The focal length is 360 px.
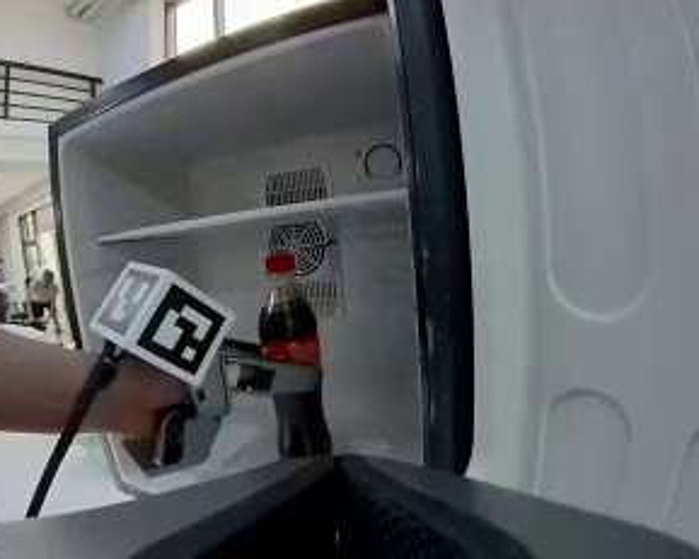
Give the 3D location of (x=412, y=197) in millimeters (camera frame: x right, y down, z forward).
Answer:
(31, -41, 178)

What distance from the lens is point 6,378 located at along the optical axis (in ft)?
0.592

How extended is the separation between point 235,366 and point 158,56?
5.122 meters

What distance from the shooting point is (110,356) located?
0.759 ft

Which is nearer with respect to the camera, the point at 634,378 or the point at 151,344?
the point at 634,378

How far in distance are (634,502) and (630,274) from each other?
3.83 inches

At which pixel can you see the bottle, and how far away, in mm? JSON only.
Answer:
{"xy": [289, 349], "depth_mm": 339}

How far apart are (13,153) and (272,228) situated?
16.122 ft

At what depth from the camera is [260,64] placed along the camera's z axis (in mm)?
244

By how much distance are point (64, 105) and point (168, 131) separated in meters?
5.389

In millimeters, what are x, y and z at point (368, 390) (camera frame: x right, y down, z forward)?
(26, 149, 478)

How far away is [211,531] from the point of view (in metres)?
0.059

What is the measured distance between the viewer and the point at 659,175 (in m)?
0.101

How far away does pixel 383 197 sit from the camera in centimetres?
26.5

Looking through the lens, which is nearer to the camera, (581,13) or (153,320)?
(581,13)

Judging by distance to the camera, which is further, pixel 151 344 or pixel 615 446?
pixel 151 344

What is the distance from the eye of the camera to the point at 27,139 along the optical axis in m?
3.343

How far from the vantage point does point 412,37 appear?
0.501 feet
